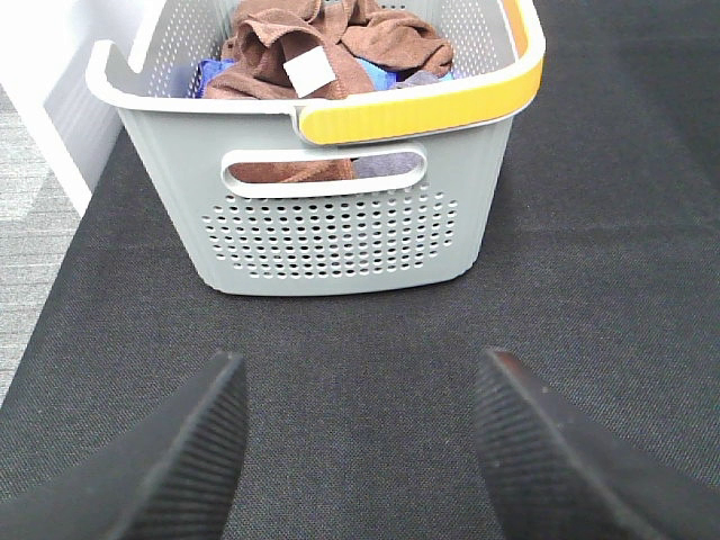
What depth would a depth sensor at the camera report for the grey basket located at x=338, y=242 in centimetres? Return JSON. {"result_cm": 38}
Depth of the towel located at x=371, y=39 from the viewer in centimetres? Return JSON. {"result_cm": 57}
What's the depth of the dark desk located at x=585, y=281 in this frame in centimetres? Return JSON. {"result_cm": 44}
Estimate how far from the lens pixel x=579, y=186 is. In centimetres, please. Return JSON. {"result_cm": 51}
